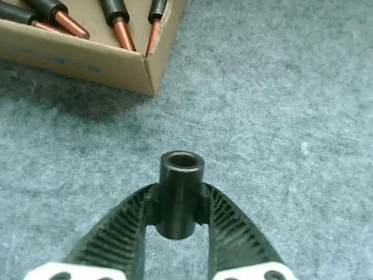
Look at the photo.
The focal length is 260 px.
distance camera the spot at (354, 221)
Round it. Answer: 0.17 m
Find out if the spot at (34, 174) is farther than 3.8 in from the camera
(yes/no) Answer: yes
